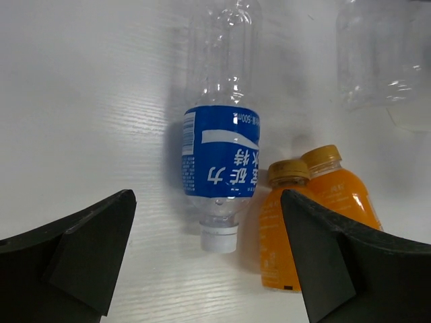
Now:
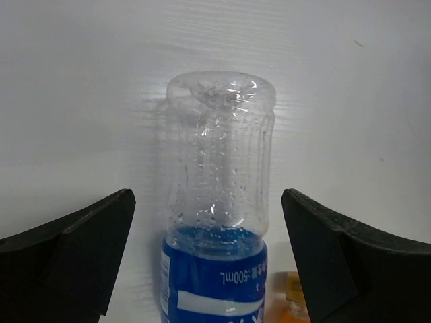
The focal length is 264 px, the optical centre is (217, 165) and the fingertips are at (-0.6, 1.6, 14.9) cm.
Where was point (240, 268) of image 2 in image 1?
[245, 113]
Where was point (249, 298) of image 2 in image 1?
[250, 138]
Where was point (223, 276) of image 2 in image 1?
[235, 115]
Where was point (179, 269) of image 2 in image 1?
[202, 117]
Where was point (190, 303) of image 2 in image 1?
[211, 137]
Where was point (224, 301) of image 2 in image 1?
[235, 132]
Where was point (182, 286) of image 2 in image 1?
[204, 127]
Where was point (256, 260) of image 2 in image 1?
[254, 114]
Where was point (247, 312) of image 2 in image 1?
[249, 146]
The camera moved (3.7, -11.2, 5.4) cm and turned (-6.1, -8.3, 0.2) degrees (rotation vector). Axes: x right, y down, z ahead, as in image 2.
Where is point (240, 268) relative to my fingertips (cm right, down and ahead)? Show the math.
Same point in image 1: (245, 113)
Lens distortion: small
Without the rotation = (245, 113) rotated by (6.1, 8.3, -0.2) degrees = (286, 81)
Shift in y = 81 - 268 = -187 px
Pixels from centre = 81 - 165 = -84 px
Depth = (focal length * move down - pixels from centre * move ahead) / shift = (264 * (-11.2) - (-84) * 5.4) / (-187) = (-2956.8 - (-453.6)) / (-187) = -2503.2 / (-187) = 13.4 cm
Right of the camera = (x - centre x) * depth / focal length = (240 - 217) * 13.4 / 264 = 1.2 cm
Down from the camera = (y - centre y) * depth / focal length = (268 - 165) * 13.4 / 264 = 5.2 cm
From the fingertips = (right, down, depth) - fingertips = (1.2, 5.2, 13.4) - (-0.6, 1.6, 14.9) = (1.8, 3.6, -1.5) cm
Between the fingers? maybe
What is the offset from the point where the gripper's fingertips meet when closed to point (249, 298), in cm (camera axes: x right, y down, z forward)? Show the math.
Same point in image 1: (250, 138)
Lens distortion: small
Without the rotation = (250, 138) rotated by (6.1, 8.3, -0.2) degrees = (291, 108)
Shift in y = 108 - 298 = -190 px
Pixels from centre = 108 - 165 = -57 px
Depth = (focal length * move down - pixels from centre * move ahead) / shift = (264 * (-11.2) - (-57) * 5.4) / (-190) = (-2956.8 - (-307.8)) / (-190) = -2649 / (-190) = 13.9 cm
Right of the camera = (x - centre x) * depth / focal length = (249 - 217) * 13.9 / 264 = 1.7 cm
Down from the camera = (y - centre y) * depth / focal length = (298 - 165) * 13.9 / 264 = 7.0 cm
From the fingertips = (right, down, depth) - fingertips = (1.7, 7.0, 13.9) - (-0.6, 1.6, 14.9) = (2.3, 5.4, -1.0) cm
Between the fingers? no
